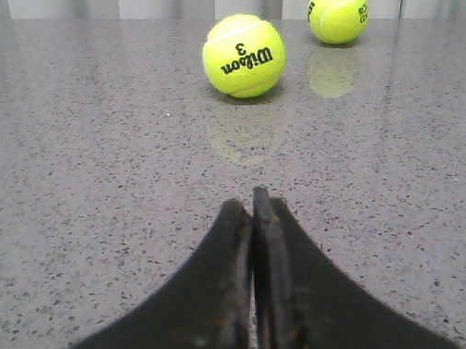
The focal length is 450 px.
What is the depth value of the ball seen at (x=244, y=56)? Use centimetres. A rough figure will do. 35 centimetres
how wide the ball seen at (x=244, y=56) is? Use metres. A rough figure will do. 0.07 metres
